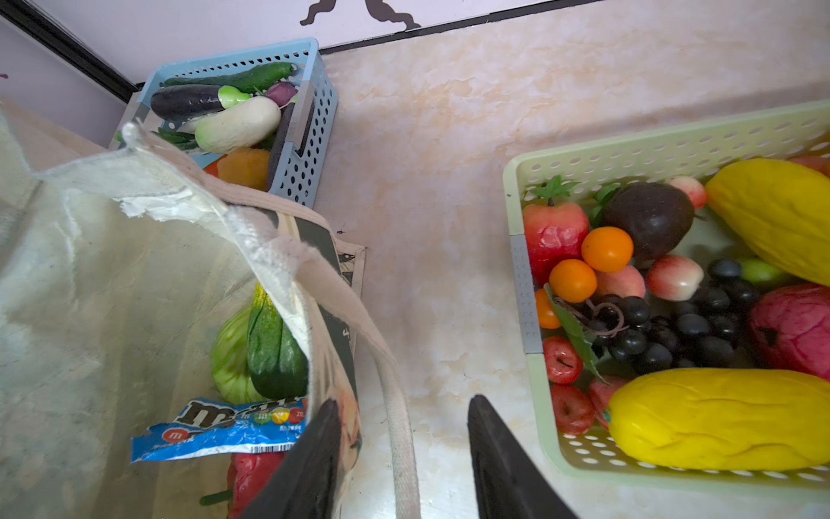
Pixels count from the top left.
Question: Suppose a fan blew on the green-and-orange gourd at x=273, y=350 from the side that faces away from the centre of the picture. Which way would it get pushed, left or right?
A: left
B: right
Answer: B

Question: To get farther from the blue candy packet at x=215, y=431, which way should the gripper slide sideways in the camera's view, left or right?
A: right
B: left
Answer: A

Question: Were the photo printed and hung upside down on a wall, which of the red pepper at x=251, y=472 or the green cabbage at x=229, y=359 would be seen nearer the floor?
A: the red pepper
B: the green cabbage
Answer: B

